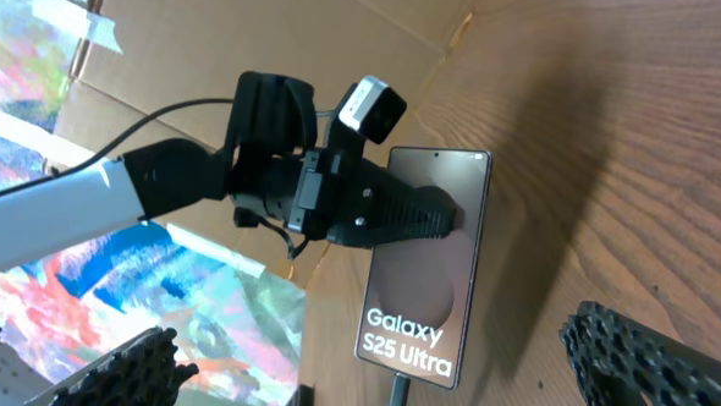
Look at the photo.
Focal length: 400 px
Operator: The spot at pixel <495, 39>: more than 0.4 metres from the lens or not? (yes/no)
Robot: yes
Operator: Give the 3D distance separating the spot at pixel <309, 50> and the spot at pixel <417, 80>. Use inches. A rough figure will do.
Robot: about 8 inches
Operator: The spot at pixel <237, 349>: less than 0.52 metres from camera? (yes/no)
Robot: no
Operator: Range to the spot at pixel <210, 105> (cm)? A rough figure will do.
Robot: about 78 centimetres
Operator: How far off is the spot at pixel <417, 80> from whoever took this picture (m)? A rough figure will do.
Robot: about 0.78 metres
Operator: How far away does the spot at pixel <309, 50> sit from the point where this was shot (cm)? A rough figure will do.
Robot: about 75 centimetres
